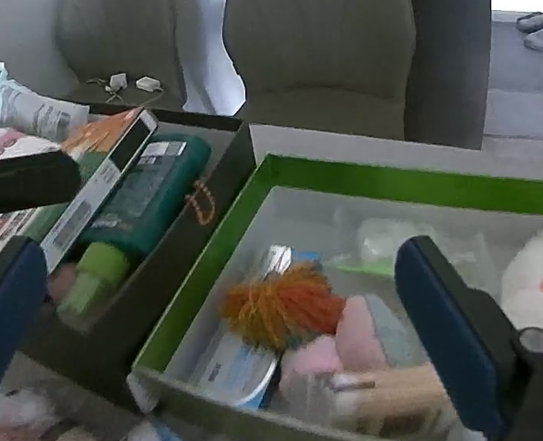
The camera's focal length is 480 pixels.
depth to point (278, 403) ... 27.8 cm
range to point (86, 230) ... 26.8 cm
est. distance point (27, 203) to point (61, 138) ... 27.9 cm
